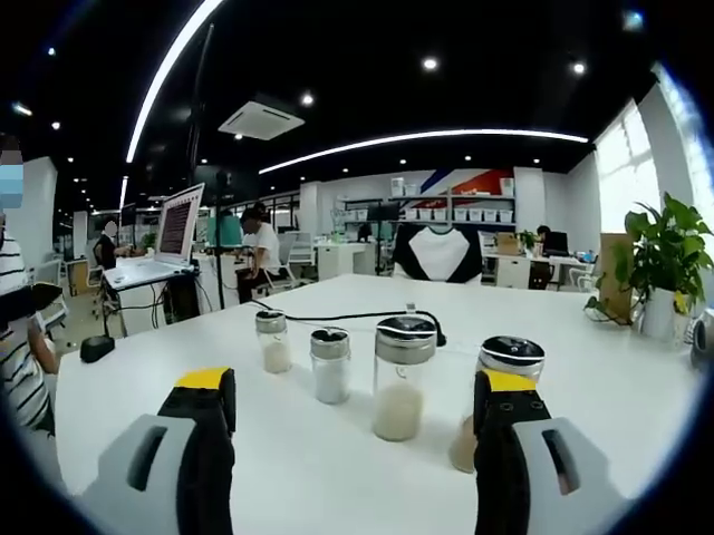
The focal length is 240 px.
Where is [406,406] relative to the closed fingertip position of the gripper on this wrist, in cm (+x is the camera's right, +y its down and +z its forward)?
(3.4, 6.8, 5.0)

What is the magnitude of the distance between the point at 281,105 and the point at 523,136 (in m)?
3.938

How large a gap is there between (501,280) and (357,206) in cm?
400.6

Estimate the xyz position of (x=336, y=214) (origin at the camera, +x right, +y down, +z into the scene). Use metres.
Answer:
(-0.453, -1.289, 5.680)

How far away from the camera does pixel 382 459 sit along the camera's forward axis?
161 mm

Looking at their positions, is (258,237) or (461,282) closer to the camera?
(461,282)

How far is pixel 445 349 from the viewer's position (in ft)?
1.232

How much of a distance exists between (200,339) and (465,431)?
46.8cm

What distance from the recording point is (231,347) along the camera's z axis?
0.371 meters

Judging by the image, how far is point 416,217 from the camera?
4.928 metres

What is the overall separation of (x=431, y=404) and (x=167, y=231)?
33.88 inches

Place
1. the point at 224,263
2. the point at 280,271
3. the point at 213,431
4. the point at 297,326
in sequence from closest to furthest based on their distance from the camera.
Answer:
1. the point at 213,431
2. the point at 297,326
3. the point at 224,263
4. the point at 280,271

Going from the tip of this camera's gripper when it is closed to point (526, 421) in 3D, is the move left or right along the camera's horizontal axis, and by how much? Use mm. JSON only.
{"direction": "right", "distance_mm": 44}

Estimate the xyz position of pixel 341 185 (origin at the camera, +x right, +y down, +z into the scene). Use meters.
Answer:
(-0.327, -2.073, 5.740)

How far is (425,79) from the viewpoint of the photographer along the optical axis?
6.692ft

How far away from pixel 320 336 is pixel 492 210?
4879mm

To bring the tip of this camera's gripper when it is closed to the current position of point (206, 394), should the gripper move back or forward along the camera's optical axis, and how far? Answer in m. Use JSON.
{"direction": "back", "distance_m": 0.055}

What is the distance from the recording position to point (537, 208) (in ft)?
11.530

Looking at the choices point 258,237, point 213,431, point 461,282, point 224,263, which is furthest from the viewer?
point 258,237

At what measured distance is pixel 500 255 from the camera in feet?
7.448

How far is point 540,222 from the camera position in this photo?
349.9cm

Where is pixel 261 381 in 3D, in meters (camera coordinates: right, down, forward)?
(-0.130, 0.161, 0.282)

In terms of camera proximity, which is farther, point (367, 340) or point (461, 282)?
point (461, 282)

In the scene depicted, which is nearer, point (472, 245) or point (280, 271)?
point (472, 245)

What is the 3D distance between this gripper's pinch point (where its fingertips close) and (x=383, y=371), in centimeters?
6.7

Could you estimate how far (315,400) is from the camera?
253 mm

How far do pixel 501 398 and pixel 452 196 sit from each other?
5.041m
